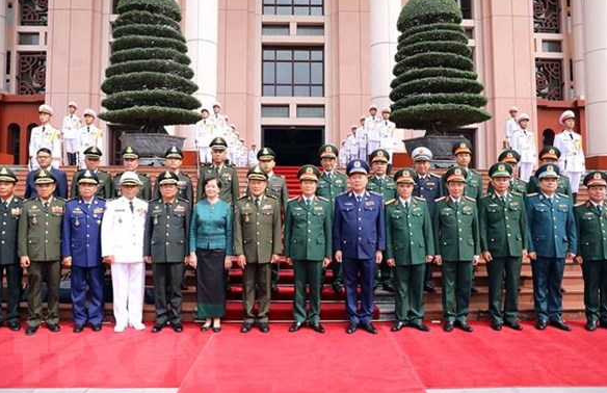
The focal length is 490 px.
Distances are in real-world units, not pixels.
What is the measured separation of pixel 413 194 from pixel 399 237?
105cm

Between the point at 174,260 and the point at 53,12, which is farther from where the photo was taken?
the point at 53,12

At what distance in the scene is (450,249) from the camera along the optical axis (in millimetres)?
5738

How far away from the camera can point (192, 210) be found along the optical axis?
617 cm

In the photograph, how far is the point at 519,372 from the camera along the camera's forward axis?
4248 mm

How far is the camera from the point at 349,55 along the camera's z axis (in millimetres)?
19412

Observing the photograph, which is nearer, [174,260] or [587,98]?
[174,260]

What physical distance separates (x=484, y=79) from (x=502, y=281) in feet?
51.2

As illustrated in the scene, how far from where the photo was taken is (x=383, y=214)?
19.0 feet

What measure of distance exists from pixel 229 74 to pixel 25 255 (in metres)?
14.6

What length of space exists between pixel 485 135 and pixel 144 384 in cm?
1784

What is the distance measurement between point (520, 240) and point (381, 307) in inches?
71.4

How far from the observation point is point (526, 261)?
717 cm

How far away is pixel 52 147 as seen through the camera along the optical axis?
9.87 metres

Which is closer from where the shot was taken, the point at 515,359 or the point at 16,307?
the point at 515,359

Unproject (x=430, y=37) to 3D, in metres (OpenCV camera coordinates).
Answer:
(2.60, -3.23, 10.09)

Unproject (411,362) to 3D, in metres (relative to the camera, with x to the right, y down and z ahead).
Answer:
(0.97, 1.50, 4.47)

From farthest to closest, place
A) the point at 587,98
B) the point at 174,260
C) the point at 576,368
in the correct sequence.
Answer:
the point at 587,98
the point at 174,260
the point at 576,368

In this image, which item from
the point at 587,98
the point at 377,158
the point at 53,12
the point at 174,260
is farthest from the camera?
the point at 53,12

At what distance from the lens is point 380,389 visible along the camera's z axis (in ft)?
12.7

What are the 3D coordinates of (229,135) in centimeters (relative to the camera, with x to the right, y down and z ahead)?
(-197, -162, 1314)

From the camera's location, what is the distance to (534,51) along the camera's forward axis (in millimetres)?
19787

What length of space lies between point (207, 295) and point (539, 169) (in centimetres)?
436
